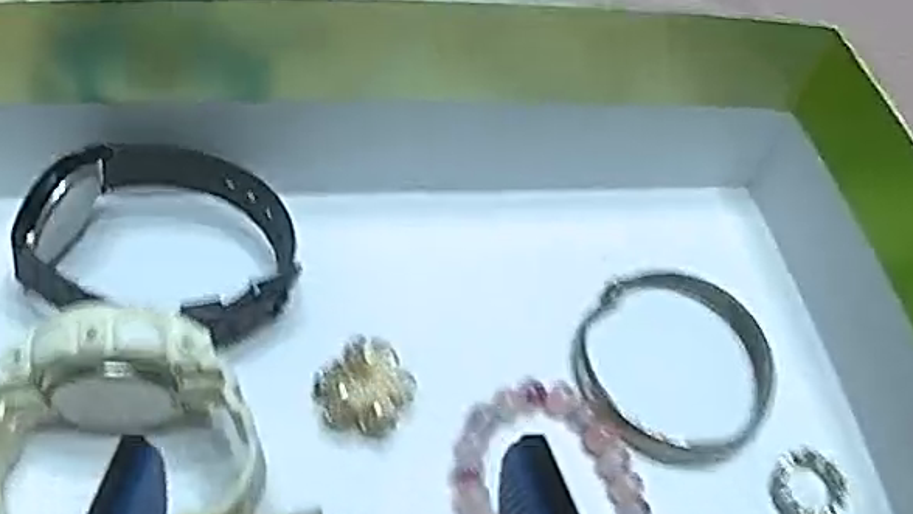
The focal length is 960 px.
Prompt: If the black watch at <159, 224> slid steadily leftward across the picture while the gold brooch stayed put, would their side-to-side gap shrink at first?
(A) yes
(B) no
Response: B

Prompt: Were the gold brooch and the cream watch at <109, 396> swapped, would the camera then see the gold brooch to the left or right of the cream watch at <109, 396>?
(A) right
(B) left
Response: B

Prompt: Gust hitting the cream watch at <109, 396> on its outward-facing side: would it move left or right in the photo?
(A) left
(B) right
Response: B

